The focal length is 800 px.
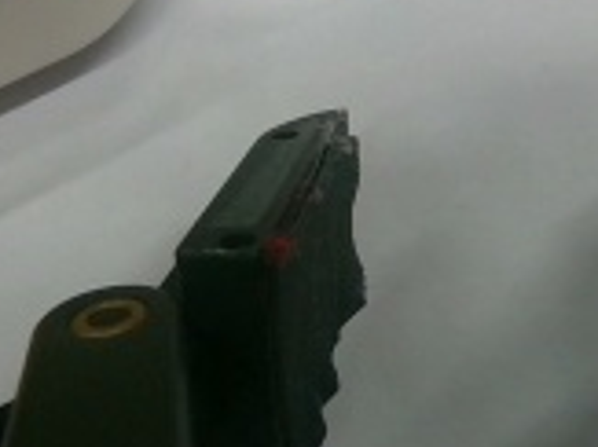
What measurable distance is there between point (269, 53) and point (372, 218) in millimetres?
36

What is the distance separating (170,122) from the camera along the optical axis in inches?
5.37

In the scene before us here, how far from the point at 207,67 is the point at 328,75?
0.068 feet

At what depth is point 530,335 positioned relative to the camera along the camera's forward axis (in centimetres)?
11.3

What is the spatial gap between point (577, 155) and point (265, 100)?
0.053m

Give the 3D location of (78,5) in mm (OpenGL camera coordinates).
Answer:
(-32, 33, -125)

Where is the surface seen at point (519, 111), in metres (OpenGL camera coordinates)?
(0.037, 0.019, -0.127)

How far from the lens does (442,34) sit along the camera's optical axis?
0.444 feet

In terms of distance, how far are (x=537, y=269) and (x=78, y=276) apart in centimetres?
6.8

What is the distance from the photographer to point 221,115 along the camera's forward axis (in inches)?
5.33

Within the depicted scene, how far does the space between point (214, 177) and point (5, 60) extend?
1.38 inches

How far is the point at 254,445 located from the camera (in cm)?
7.6

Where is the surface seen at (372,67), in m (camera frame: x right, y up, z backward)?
(0.013, 0.027, -0.135)

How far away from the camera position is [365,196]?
126mm

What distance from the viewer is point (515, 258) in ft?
0.388

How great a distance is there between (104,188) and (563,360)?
75mm

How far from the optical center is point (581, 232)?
0.118m

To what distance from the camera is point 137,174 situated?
13.3cm
